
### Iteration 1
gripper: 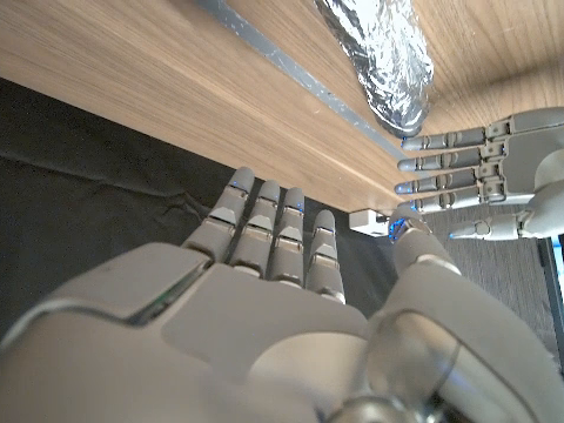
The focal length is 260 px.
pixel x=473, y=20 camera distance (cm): 21.5
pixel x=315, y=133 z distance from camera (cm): 39.8
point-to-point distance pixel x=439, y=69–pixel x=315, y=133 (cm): 17.9
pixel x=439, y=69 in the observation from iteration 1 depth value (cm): 26.7
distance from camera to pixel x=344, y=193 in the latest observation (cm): 61.8

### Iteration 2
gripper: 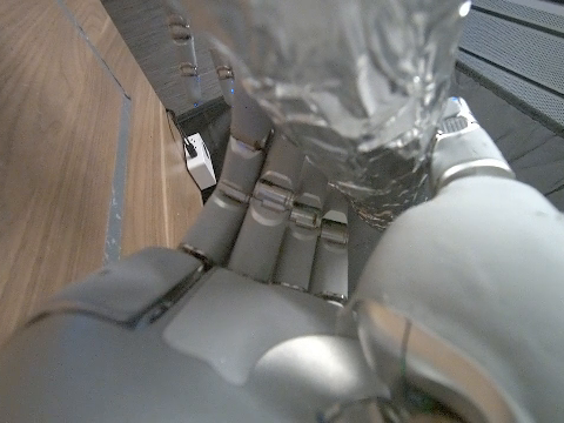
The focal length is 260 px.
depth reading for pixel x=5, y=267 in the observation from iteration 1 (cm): 33.2

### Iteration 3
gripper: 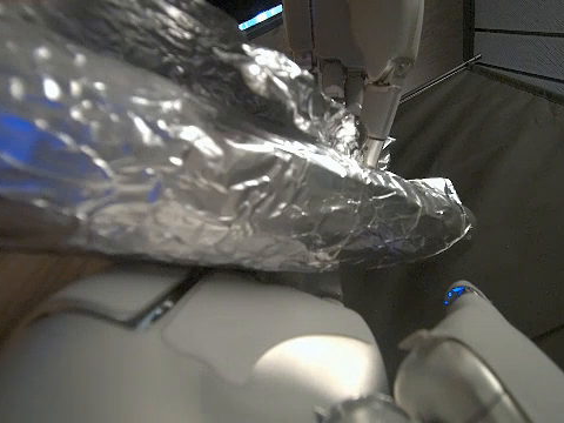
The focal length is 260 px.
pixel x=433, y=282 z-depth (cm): 44.6

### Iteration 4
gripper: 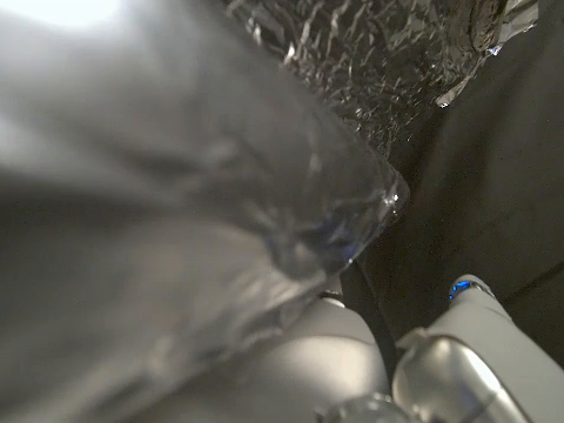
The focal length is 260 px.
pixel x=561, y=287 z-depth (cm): 29.9
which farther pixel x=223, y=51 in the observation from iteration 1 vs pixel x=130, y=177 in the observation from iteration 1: pixel x=130, y=177 in the observation from iteration 1
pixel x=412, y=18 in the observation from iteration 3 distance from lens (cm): 13.6
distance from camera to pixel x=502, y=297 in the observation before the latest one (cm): 37.5
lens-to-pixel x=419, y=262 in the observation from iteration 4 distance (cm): 45.1
